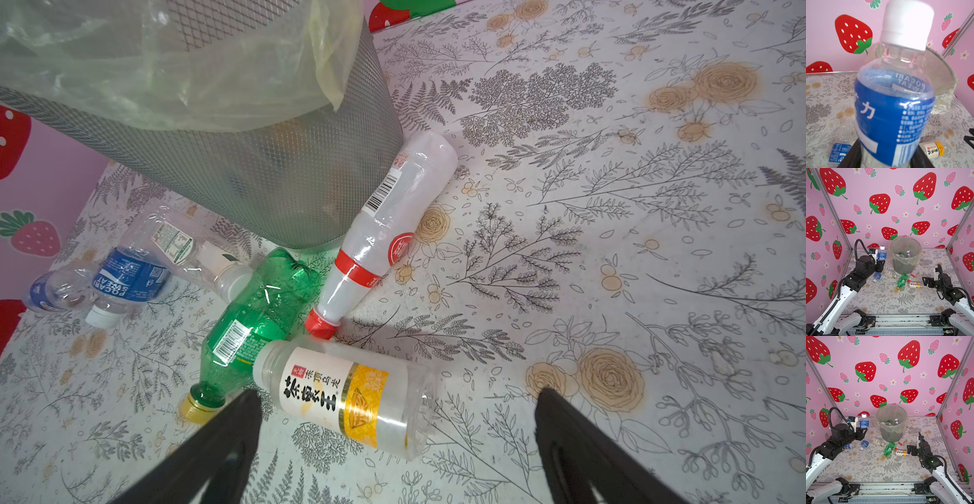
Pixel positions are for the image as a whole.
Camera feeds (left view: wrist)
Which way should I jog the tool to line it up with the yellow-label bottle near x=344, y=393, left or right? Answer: left
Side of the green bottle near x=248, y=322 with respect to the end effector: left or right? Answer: left
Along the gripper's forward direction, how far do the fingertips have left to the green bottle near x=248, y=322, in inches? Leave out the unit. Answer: 5.4
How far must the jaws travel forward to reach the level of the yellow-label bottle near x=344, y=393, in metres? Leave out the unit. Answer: 0.072
